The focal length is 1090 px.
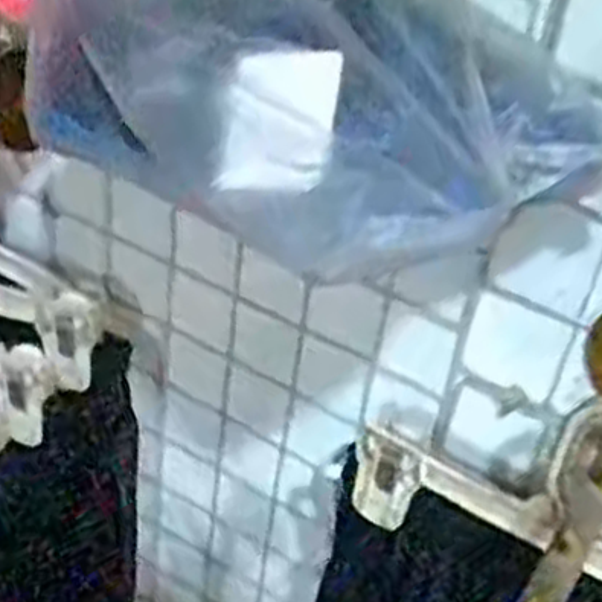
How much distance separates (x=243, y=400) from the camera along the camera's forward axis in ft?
2.385

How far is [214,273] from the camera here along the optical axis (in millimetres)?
680

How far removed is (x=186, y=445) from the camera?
30.84 inches

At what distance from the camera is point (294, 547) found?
0.775m

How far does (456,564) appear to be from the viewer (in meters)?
0.594

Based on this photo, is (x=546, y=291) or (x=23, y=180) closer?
(x=546, y=291)

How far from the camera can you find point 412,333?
62.1 centimetres

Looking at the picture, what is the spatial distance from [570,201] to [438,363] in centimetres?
13.0

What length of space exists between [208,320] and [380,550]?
0.187 m

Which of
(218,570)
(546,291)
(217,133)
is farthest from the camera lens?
(218,570)

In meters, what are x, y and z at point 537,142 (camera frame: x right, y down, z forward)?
(0.088, -0.059, 0.433)

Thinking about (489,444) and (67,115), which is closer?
(67,115)

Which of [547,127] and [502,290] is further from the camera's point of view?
[502,290]

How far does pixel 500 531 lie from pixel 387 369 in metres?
0.124

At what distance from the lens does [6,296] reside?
67.2 centimetres

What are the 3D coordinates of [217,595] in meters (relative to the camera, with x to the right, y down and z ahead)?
(-0.066, 0.234, 0.848)

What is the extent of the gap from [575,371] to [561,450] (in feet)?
0.218

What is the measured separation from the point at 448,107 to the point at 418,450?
8.63 inches

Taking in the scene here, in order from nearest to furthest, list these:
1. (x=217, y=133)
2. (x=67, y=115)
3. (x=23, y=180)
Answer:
(x=217, y=133) → (x=67, y=115) → (x=23, y=180)

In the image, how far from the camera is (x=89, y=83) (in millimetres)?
425

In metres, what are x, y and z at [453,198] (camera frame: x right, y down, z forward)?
(0.052, -0.035, 0.393)

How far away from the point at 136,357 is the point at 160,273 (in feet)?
0.269

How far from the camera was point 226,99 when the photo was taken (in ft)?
1.332
